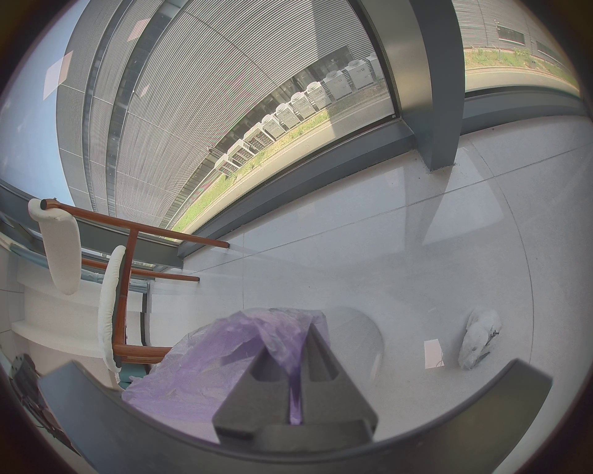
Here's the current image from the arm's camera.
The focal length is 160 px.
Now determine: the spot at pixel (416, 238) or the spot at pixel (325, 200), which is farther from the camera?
The spot at pixel (325, 200), by depth.

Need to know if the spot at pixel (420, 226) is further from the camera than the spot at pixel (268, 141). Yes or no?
no

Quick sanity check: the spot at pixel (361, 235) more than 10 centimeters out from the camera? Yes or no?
yes

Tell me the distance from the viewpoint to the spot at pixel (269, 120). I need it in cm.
Depth: 32 centimeters.

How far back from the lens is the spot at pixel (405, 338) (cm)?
Estimated at 24 centimeters.

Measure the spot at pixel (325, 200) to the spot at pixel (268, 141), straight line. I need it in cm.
Just about 22 centimeters.

